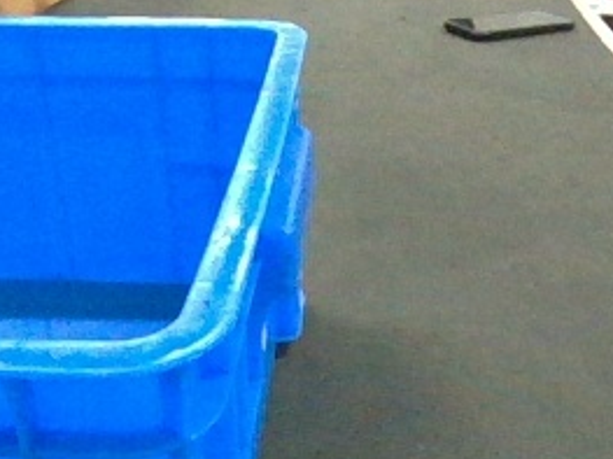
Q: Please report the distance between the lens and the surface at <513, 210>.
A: In this image, the depth of the surface at <513, 210> is roughly 739 mm.
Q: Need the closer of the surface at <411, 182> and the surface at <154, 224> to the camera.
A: For the surface at <411, 182> versus the surface at <154, 224>, closer to the camera is the surface at <154, 224>.
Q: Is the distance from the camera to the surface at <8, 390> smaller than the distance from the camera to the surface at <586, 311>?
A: Yes
